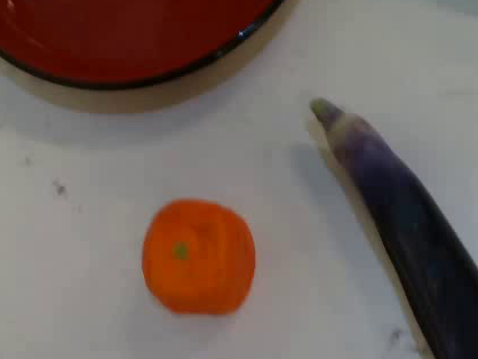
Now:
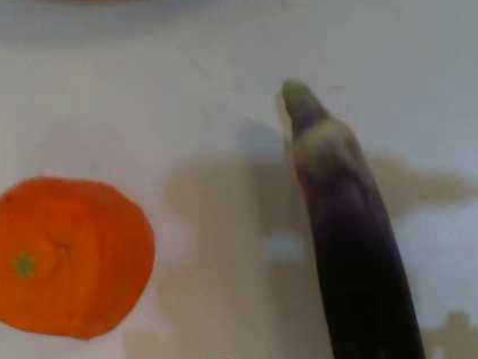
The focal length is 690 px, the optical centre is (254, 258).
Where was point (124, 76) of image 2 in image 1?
[205, 143]
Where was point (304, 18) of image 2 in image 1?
[312, 77]
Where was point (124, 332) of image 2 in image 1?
[246, 307]
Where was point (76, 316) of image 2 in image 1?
[221, 273]
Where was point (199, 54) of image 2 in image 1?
[251, 116]
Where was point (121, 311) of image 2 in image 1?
[244, 283]
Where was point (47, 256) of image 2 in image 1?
[194, 239]
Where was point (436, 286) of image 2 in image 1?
[451, 210]
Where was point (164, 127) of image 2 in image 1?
[239, 166]
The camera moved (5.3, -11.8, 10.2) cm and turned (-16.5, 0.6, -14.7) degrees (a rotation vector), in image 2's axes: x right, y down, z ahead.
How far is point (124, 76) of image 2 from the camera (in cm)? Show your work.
In image 1: (205, 143)
Lens distortion: small
Without the rotation = (205, 143) rotated by (16.5, -0.6, 14.7) degrees = (254, -87)
Parallax in y = -87 - 76 = -163 px
Pixels from centre = -87 - 258 = -345 px
Depth = (focal length * move down - pixels from centre * move ahead) / parallax = (690 * (-11.8) - (-345) * 10.2) / (-163) = (-8142 - (-3519)) / (-163) = -4623 / (-163) = 28.4 cm
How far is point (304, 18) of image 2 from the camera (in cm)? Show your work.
In image 1: (312, 77)
Lens distortion: small
Without the rotation = (312, 77) rotated by (16.5, -0.6, 14.7) degrees = (389, -133)
Parallax in y = -133 - 18 = -151 px
Pixels from centre = -133 - 258 = -391 px
Depth = (focal length * move down - pixels from centre * move ahead) / parallax = (690 * (-11.8) - (-391) * 10.2) / (-151) = (-8142 - (-3988.2)) / (-151) = -4153.8 / (-151) = 27.5 cm
